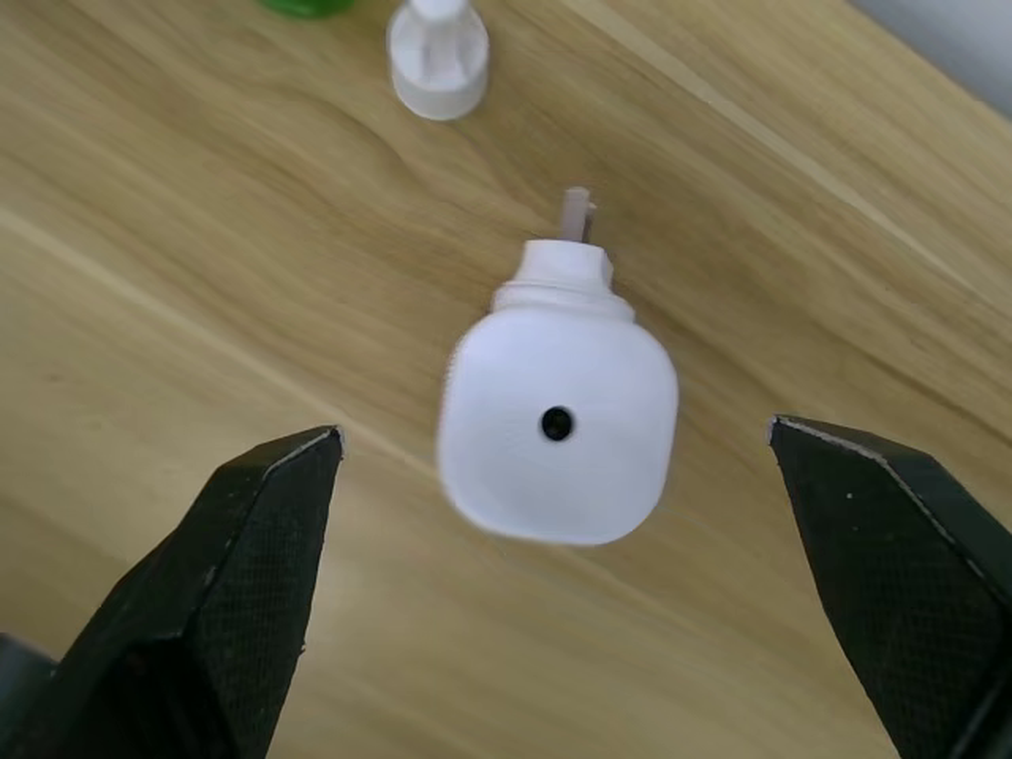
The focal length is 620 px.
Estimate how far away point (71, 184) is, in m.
0.169
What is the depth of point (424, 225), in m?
0.180
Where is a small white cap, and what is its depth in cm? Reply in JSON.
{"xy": [438, 59], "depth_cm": 16.3}
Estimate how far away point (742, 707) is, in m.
0.198
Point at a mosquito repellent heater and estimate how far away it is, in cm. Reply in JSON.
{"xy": [557, 421], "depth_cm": 12.6}
